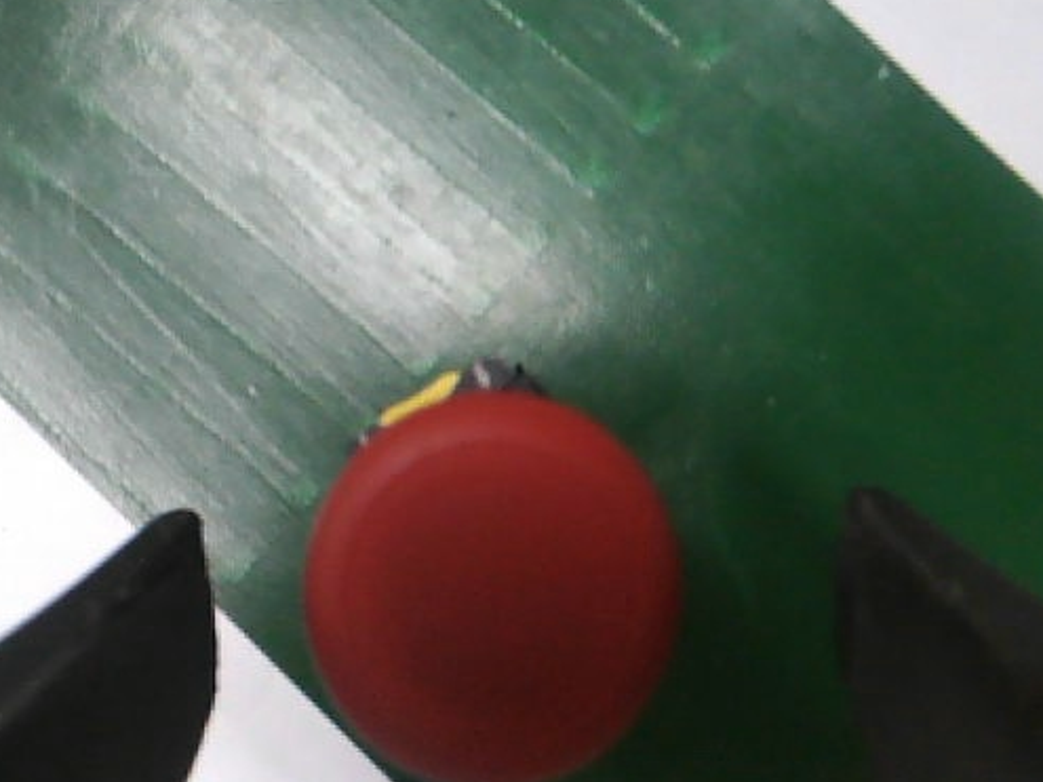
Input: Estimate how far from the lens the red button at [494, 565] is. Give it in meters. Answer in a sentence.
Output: The distance from the camera to the red button at [494, 565] is 0.120m.
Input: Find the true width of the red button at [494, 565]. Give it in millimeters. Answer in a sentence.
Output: Width-wise, the red button at [494, 565] comes in at 45mm.
